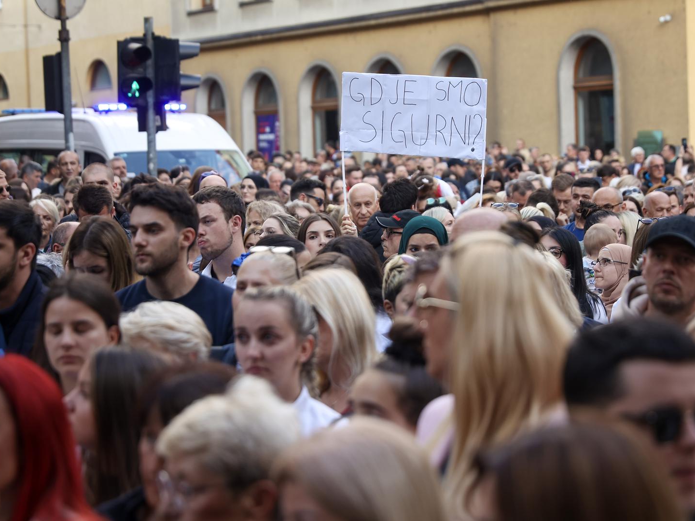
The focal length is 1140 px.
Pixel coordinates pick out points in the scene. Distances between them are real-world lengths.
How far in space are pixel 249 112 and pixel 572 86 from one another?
11040mm

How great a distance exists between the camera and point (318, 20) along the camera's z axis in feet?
98.5

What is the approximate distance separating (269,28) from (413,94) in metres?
22.4

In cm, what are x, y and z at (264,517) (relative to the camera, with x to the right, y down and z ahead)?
(-20, 62, 275)

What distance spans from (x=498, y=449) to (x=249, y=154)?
2127cm

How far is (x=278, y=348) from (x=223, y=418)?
1372 millimetres

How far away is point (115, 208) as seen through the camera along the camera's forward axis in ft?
31.3

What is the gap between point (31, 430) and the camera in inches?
117

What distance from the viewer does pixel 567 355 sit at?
8.79 feet

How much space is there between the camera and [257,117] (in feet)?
109

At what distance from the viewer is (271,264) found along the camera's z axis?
531 cm

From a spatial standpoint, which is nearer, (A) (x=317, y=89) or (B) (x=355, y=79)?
(B) (x=355, y=79)

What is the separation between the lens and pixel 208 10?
33.6 metres

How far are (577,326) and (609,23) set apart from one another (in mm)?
20137

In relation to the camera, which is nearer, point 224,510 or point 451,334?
point 224,510

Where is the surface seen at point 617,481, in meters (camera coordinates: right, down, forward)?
(0.45, 0.37, 1.91)

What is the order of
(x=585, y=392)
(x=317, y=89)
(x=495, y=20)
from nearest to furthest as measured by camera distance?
1. (x=585, y=392)
2. (x=495, y=20)
3. (x=317, y=89)

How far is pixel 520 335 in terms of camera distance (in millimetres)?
2881

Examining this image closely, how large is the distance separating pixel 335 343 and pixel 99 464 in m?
1.32

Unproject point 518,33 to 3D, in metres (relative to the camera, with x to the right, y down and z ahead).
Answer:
(3.83, -5.09, 25.47)

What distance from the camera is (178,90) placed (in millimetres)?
11517

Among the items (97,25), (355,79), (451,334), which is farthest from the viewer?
(97,25)
